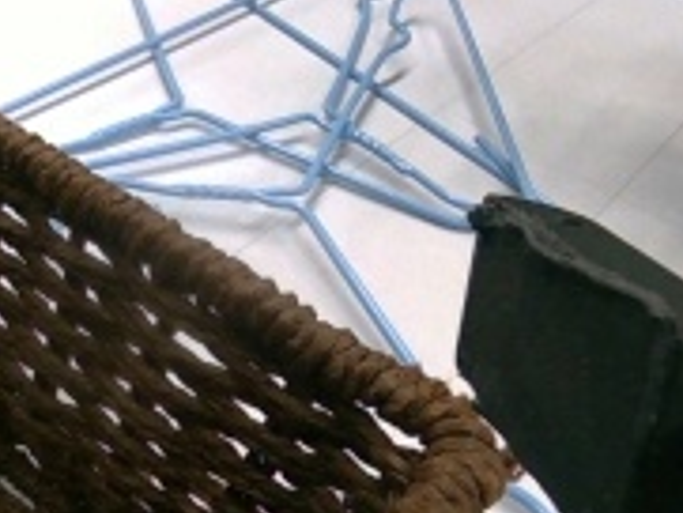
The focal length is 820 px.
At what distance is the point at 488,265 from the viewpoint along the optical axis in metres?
0.115

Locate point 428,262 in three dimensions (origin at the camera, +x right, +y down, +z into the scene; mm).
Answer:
(33, 3, 345)

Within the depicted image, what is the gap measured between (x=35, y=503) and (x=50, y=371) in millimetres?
59

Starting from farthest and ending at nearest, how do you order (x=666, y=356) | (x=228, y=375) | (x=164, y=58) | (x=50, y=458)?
(x=164, y=58), (x=50, y=458), (x=228, y=375), (x=666, y=356)

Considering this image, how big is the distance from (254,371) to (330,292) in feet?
0.572

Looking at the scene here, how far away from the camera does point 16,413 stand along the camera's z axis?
0.198 m

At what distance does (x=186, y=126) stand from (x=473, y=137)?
0.140m

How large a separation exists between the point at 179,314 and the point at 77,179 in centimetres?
3.4

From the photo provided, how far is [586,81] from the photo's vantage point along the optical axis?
0.488 m

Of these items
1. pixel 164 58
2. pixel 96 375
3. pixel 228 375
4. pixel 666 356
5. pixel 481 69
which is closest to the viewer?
pixel 666 356

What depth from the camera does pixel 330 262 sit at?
1.089 ft

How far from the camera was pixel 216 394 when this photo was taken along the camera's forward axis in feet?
0.503

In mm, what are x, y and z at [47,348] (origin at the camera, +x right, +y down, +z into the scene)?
(-68, 21, 181)

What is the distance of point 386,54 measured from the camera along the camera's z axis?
467mm

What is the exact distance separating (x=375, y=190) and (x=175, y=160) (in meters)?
0.088

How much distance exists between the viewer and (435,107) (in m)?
0.439

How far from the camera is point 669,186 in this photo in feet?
1.396

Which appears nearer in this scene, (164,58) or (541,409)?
(541,409)

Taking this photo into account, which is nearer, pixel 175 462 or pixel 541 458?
pixel 541 458

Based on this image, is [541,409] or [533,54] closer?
[541,409]

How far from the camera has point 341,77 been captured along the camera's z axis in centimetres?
43.6

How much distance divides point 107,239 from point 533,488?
175 millimetres

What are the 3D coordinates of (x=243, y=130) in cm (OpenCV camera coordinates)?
(-4.6, -5.7, 37.7)
